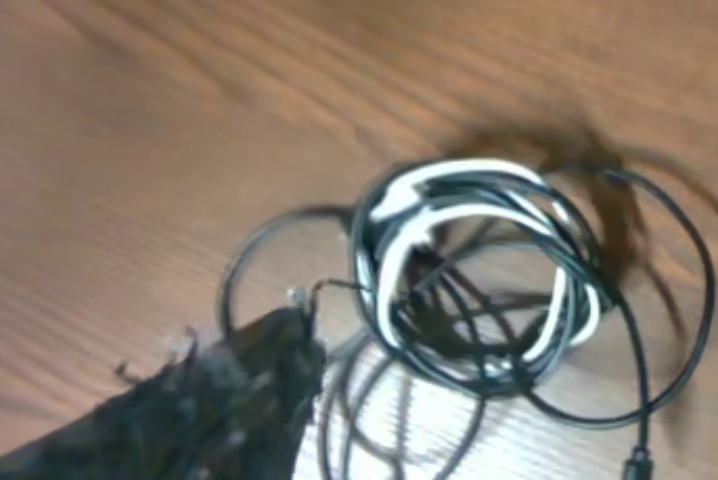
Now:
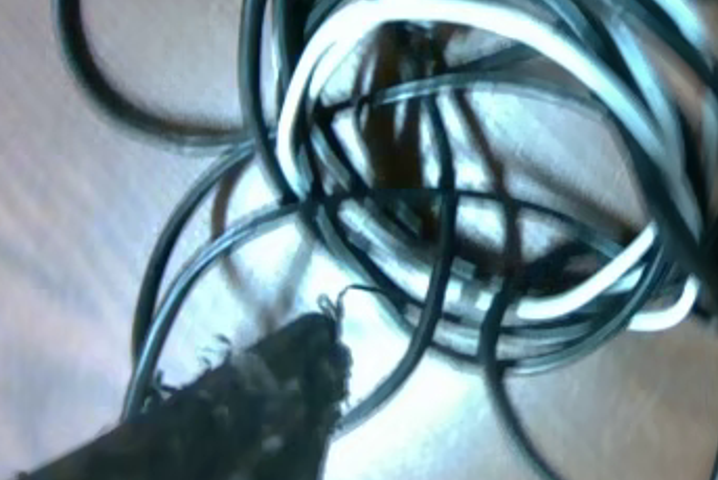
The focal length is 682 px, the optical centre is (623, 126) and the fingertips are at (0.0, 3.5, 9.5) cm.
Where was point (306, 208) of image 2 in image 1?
[401, 352]
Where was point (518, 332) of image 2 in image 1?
[527, 369]
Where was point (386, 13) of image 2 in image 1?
[410, 239]
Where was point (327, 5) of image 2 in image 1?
[382, 245]
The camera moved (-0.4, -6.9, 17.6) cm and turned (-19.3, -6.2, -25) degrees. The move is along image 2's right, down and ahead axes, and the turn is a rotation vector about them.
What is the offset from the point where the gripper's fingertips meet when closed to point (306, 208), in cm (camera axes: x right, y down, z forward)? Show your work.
Match in image 1: (401, 352)
Lens distortion: small
Corrected for the turn = (401, 352) rotated by (19.3, 6.2, 25) degrees = (462, 27)
Disparity in y = 27 - 208 = -181 px
Pixels from centre = 27 - 126 = -99 px
Depth = (focal length * move down - pixels from centre * move ahead) / disparity = (682 * (-6.9) - (-99) * 17.6) / (-181) = (-4705.8 - (-1742.4)) / (-181) = -2963.4 / (-181) = 16.4 cm
Right of the camera = (x - centre x) * depth / focal length = (306 - 623) * 16.4 / 682 = -7.6 cm
Down from the camera = (y - centre y) * depth / focal length = (208 - 126) * 16.4 / 682 = 2.0 cm
Offset = (right, down, depth) - fingertips = (-7.6, 2.0, 16.4) - (0.0, 3.5, 9.5) = (-7.6, -1.5, 6.9) cm
Would closing now pinch that exact spot? no
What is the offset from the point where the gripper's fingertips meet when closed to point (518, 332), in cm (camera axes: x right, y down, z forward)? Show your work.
Match in image 1: (527, 369)
Lens distortion: small
Corrected for the turn = (527, 369) rotated by (19.3, 6.2, 25) degrees = (563, 92)
Disparity in y = 92 - 332 = -240 px
Pixels from centre = 92 - 126 = -34 px
Depth = (focal length * move down - pixels from centre * move ahead) / disparity = (682 * (-6.9) - (-34) * 17.6) / (-240) = (-4705.8 - (-598.4)) / (-240) = -4107.4 / (-240) = 17.1 cm
Right of the camera = (x - centre x) * depth / focal length = (518 - 623) * 17.1 / 682 = -2.6 cm
Down from the camera = (y - centre y) * depth / focal length = (332 - 126) * 17.1 / 682 = 5.2 cm
Offset = (right, down, depth) - fingertips = (-2.6, 5.2, 17.1) - (0.0, 3.5, 9.5) = (-2.6, 1.7, 7.6) cm
Would closing now pinch that exact spot? no
